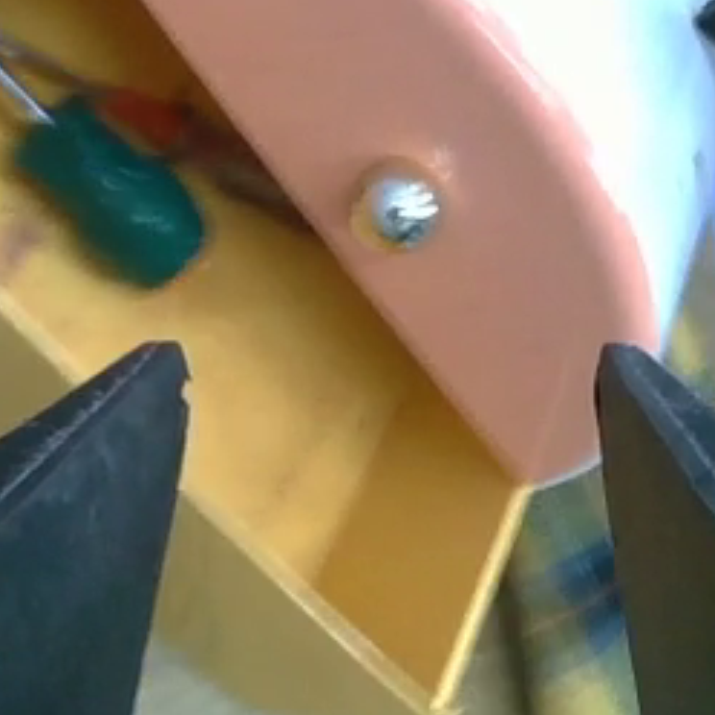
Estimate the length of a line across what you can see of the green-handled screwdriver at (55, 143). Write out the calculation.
Actual span ≈ 2.7 cm
Endpoints: (28, 177), (88, 104)
Span in the image = √((88 − 28)² + (177 − 104)²) = 94 px
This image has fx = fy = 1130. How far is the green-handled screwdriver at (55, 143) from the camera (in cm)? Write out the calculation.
Depth = focal length × actual span ÷ span in the image = 1130 × 2.7 ÷ 94 = 32.5 cm
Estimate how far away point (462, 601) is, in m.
0.315
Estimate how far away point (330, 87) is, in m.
0.265
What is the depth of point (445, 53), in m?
0.249
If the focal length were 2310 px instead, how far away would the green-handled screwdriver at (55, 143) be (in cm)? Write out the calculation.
Depth = focal length × actual span ÷ span in the image = 2310 × 2.7 ÷ 94 = 66.4 cm
